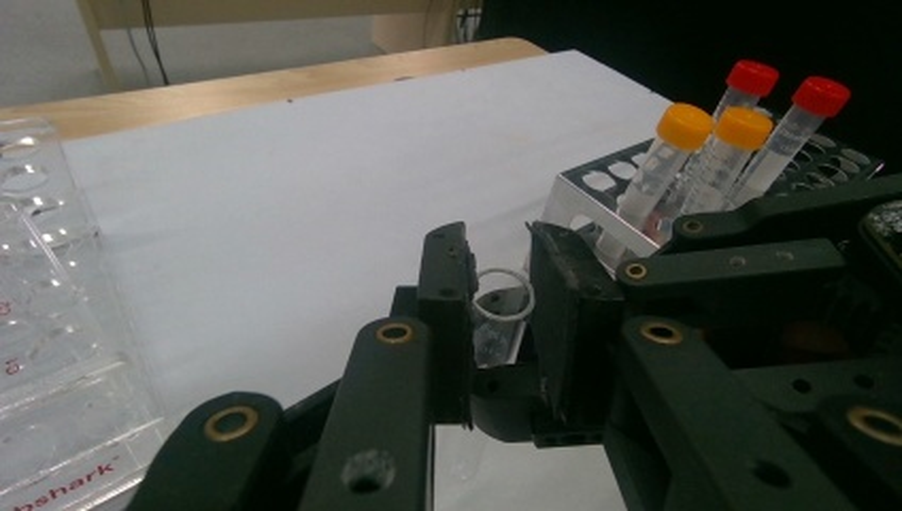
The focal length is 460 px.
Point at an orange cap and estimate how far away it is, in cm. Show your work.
Position in the image: (688, 122)
Edge pixels: (663, 115), (706, 137)
Size in the image = √((706 - 663)² + (137 - 115)²) = 48 px
True size ≈ 2.0 cm
Depth = focal length · true size / size in the image = 460 · 2.0 / 48 = 19.2 cm
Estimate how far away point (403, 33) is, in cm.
193.1
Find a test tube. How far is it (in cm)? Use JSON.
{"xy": [822, 94], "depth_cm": 22.1}
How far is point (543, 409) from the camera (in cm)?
8.7
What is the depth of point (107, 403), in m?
0.143
